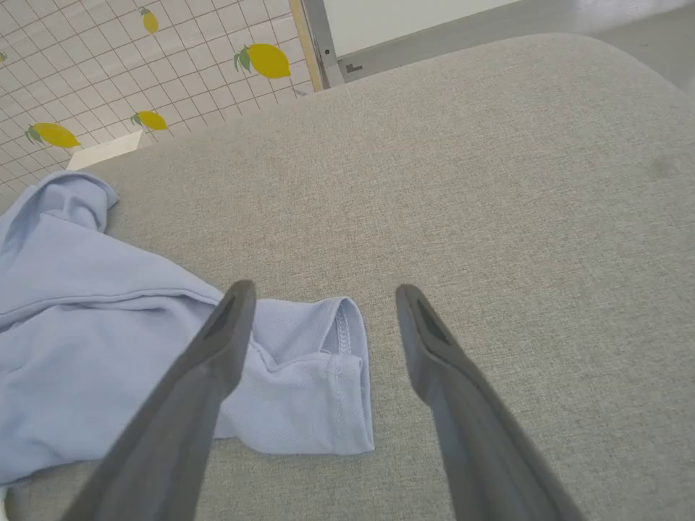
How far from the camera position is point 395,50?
3.326ft

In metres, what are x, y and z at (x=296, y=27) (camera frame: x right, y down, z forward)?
(-0.109, -0.507, 0.758)

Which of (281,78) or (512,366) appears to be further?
(281,78)

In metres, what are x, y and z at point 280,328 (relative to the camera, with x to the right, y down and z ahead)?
(-0.041, 0.042, 0.217)

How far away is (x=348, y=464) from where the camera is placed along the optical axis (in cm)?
18.8

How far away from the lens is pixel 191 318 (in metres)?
0.224

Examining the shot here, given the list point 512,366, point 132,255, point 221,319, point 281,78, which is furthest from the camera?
point 281,78

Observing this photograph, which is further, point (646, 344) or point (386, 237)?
point (386, 237)

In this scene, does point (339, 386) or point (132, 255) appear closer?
point (339, 386)

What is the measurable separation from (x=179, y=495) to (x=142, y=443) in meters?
0.012

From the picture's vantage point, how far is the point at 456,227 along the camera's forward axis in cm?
25.4

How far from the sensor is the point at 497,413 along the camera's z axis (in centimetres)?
6.9

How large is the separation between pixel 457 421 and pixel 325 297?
0.559 feet

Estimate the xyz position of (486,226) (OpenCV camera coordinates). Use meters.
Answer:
(0.093, -0.023, 0.250)

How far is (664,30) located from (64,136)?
1.550 meters

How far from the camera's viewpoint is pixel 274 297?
244 mm

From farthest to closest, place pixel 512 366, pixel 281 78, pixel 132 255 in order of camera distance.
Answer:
pixel 281 78
pixel 132 255
pixel 512 366

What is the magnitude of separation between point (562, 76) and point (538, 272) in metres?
0.219

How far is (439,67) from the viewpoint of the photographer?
380mm

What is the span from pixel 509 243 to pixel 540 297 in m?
0.040

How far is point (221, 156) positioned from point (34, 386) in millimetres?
251

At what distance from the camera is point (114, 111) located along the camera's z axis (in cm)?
82.3

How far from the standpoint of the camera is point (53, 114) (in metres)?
0.799
